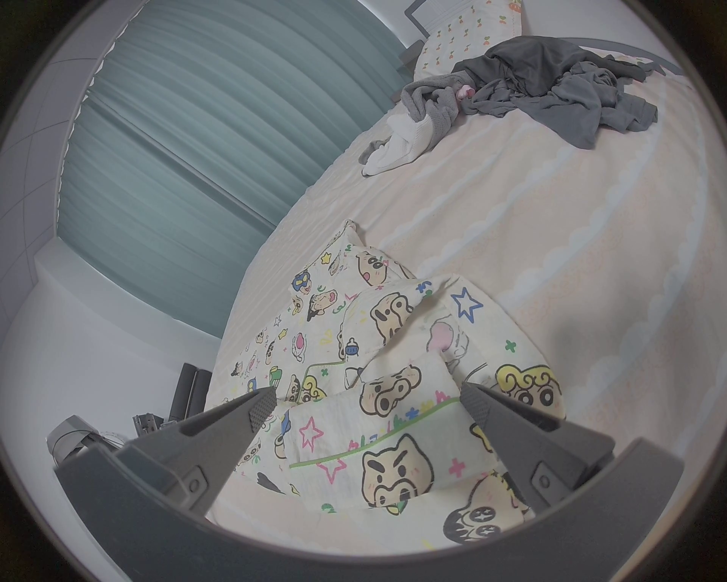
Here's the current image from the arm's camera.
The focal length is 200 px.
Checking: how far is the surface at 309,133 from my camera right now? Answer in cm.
Looks like 108.0cm.
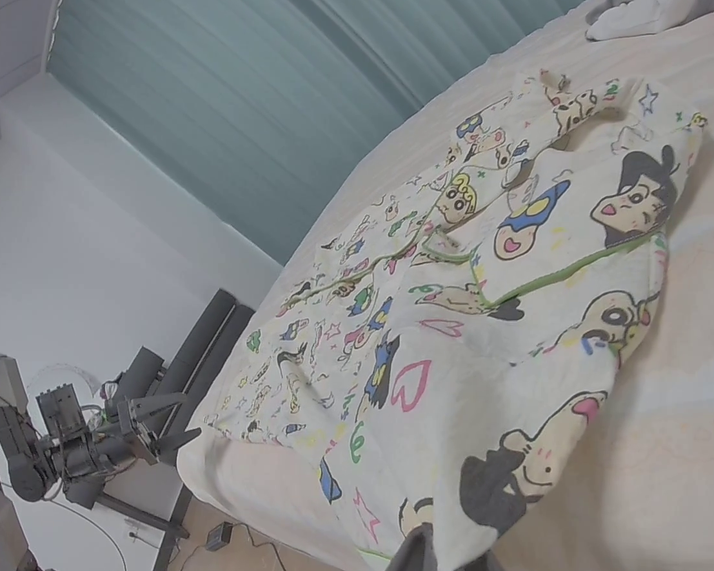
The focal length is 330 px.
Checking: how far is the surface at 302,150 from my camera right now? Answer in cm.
Looks like 199.4cm.
